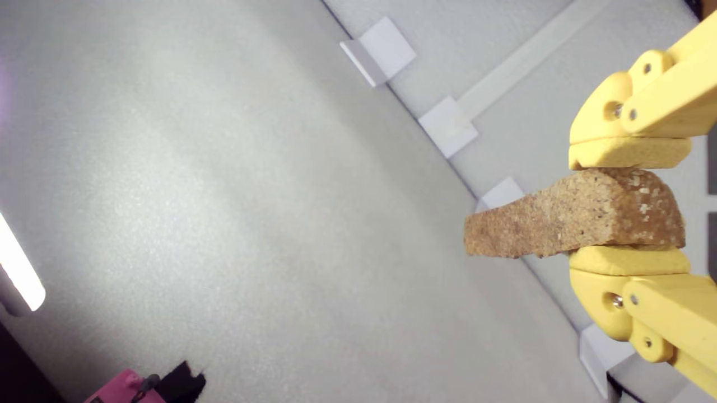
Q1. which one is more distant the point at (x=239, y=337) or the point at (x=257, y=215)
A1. point at (x=257, y=215)

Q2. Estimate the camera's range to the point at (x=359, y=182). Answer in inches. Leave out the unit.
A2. 18.5

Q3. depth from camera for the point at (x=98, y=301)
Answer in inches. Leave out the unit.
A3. 11.6

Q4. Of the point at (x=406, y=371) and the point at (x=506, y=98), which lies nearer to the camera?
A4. point at (x=406, y=371)

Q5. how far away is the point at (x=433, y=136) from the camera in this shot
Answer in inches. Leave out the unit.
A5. 23.5

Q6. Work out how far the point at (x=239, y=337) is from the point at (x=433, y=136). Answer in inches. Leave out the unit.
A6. 15.6

